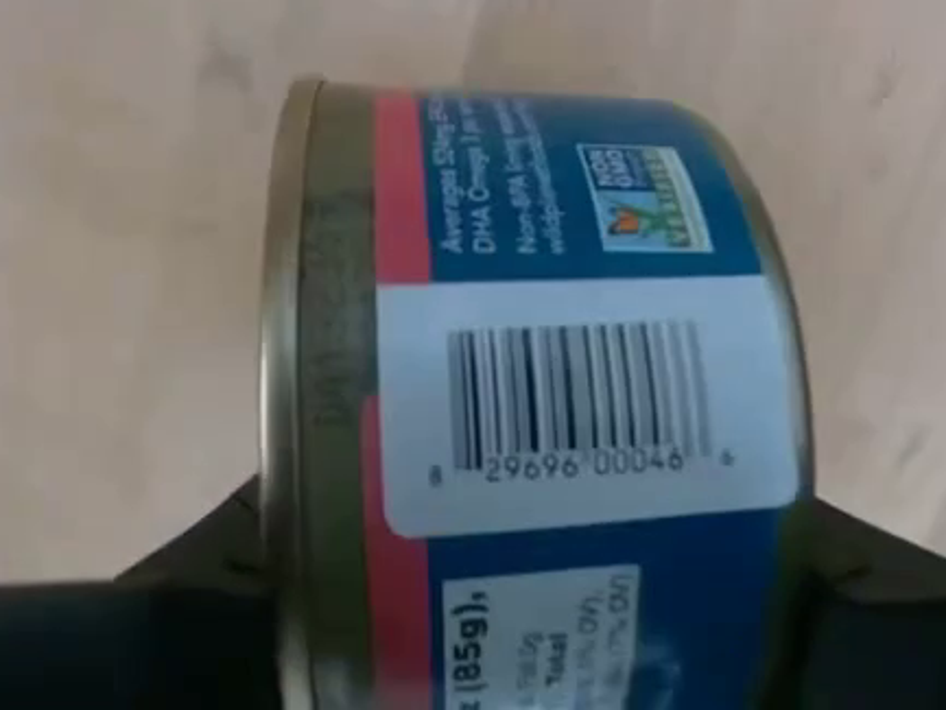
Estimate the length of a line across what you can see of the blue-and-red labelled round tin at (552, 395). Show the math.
True span ≈ 4.8 cm
Edge pixels: (263, 395), (805, 395)
Apparent span = 805 − 263 = 542 px
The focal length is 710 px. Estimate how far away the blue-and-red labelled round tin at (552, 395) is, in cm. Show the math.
Depth = focal length × true span / apparent span = 710 × 4.8 / 542 = 6.3 cm
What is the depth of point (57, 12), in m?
0.13
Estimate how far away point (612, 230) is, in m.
0.07
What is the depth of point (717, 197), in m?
0.07
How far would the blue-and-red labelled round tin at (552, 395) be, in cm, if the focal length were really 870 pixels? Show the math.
Depth = focal length × true span / apparent span = 870 × 4.8 / 542 = 7.7 cm
